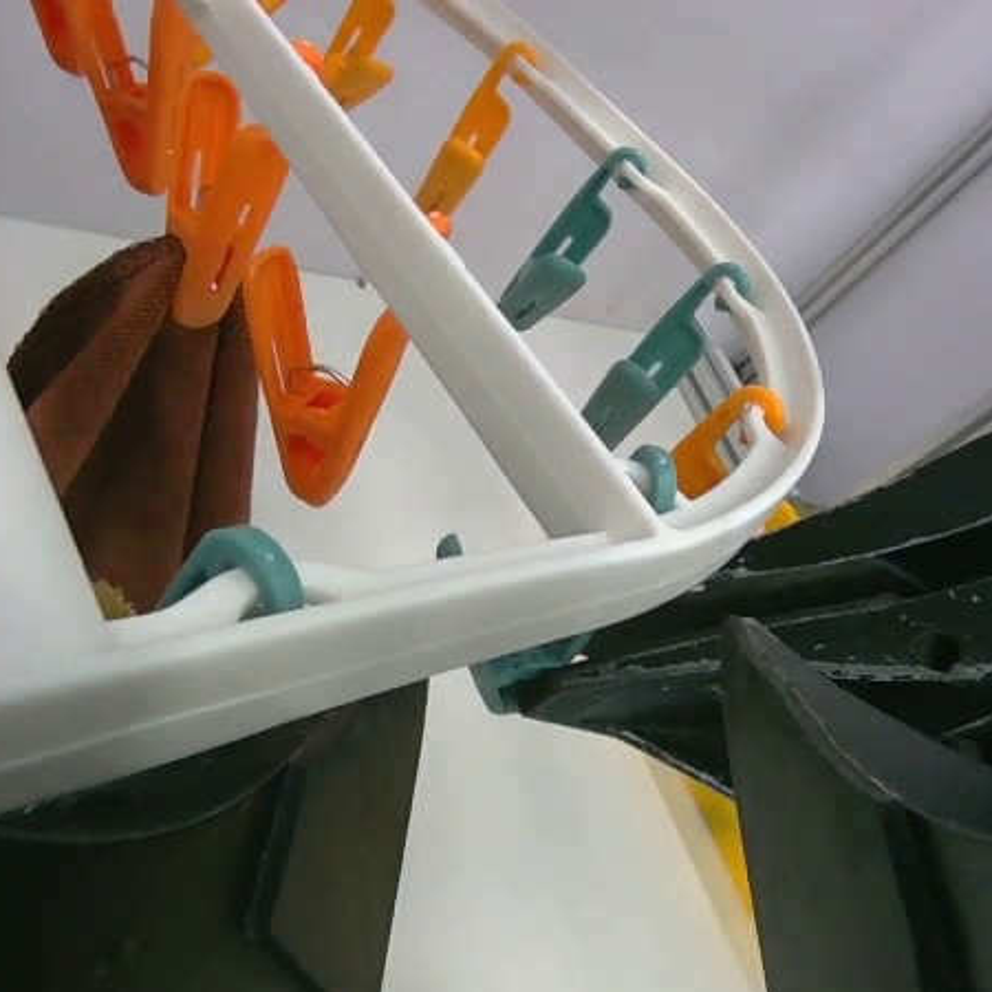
Query: distance gripper fingertips→the teal clip at 664,358?
A) 95.7cm B) 44.0cm C) 20.2cm D) 9.3cm
Result: D
